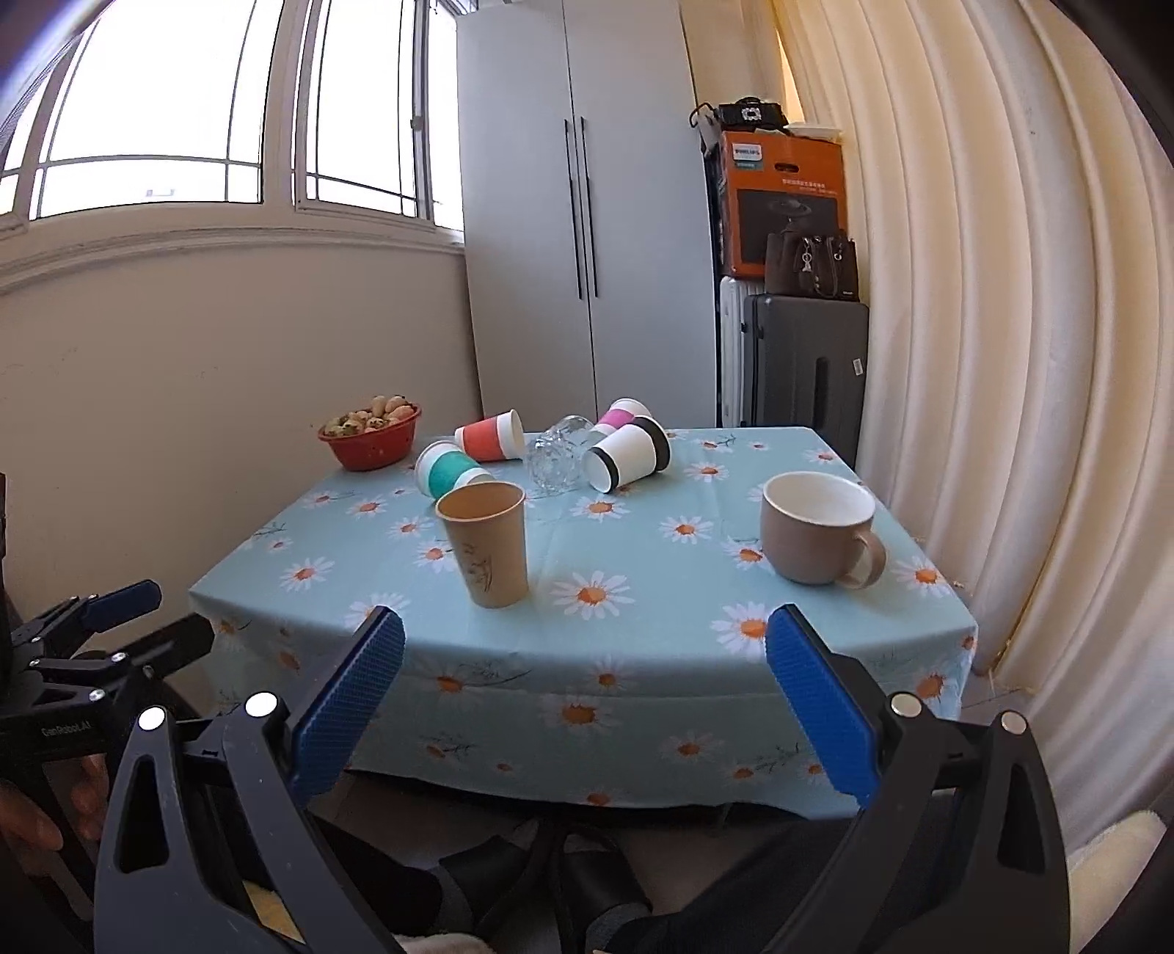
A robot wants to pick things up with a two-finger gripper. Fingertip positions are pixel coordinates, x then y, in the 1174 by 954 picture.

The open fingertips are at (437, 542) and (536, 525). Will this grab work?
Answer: Yes

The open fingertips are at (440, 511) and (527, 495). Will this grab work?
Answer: No

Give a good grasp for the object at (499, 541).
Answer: [[432, 543], [540, 521]]

